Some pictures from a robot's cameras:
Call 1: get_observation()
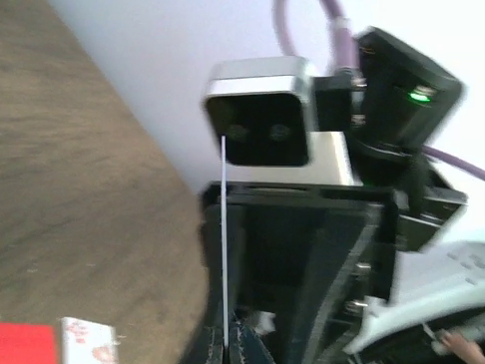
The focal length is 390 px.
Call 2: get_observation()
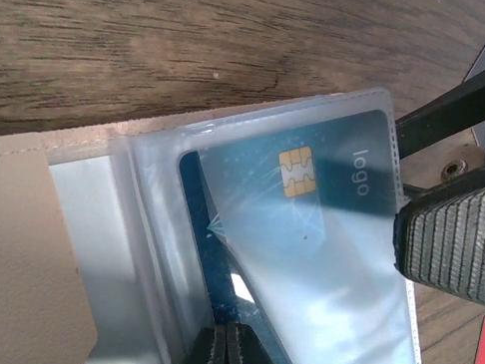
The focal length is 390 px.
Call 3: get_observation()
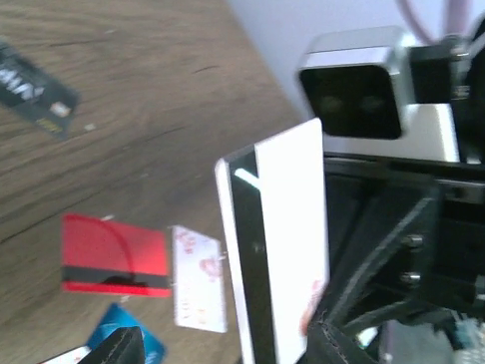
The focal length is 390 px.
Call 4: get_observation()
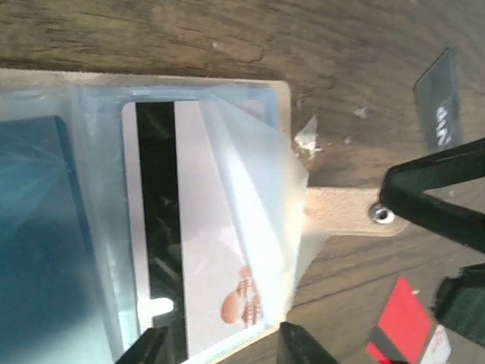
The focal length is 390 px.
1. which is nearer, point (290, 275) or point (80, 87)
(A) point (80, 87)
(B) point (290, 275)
A
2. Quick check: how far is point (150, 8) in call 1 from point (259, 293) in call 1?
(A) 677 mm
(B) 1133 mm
A
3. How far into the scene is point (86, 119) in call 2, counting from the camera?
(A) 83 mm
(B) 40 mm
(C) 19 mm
A
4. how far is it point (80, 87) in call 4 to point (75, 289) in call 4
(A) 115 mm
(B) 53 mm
B
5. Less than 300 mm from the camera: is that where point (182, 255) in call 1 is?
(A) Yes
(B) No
B
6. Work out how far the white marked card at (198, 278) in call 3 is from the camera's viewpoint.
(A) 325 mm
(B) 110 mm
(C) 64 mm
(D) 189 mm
A
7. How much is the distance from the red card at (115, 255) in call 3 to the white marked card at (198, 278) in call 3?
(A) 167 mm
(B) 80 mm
B
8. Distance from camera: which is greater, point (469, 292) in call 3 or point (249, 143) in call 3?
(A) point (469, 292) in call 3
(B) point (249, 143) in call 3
B
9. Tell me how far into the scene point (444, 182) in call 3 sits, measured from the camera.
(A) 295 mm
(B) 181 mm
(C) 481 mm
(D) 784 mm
B
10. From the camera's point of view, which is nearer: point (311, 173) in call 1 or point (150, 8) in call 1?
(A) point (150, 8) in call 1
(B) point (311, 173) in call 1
B
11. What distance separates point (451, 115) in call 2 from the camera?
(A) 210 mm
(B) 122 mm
B
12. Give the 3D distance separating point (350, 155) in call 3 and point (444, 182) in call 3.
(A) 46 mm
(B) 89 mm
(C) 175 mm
A
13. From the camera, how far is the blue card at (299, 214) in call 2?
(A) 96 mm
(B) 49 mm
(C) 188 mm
A
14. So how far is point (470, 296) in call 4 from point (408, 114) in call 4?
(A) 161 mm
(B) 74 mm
A
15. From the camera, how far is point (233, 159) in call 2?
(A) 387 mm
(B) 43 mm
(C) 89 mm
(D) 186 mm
C
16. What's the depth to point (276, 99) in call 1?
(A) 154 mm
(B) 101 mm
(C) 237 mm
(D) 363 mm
A
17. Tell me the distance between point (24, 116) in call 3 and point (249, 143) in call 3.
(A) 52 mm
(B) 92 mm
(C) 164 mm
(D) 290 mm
D
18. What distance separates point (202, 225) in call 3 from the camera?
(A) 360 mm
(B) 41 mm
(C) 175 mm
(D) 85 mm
A
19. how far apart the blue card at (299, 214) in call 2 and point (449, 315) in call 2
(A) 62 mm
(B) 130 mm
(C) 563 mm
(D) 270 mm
B
